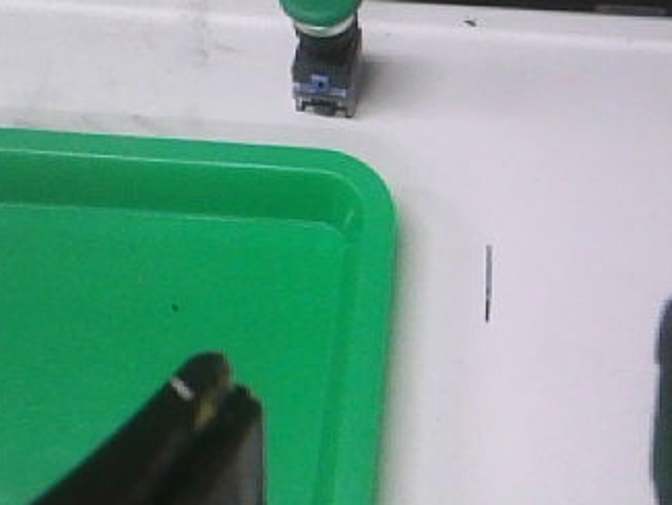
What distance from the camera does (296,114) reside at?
51.0 cm

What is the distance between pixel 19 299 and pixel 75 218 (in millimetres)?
44

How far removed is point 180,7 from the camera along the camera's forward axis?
21.55 inches

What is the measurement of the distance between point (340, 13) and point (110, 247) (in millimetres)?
148

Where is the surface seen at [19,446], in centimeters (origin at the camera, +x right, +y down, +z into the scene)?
(-12.5, 7.6, 43.5)

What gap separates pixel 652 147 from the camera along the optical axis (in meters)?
0.49

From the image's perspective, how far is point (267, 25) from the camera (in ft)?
1.77

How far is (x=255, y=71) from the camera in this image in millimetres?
524

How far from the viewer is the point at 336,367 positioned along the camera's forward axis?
0.43 m

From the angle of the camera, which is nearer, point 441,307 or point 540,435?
point 540,435

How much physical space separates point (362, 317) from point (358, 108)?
13.1cm

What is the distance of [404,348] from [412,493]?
0.06m

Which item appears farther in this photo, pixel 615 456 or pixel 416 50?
pixel 416 50

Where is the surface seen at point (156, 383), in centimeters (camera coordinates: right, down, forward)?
(-7.4, 5.4, 44.4)

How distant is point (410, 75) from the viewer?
0.52 metres

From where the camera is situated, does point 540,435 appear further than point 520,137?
No

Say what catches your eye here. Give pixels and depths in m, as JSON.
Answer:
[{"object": "green button", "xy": [323, 36], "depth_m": 0.459}, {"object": "green tray", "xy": [25, 292], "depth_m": 0.467}]

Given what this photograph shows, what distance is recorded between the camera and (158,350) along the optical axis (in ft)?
1.48
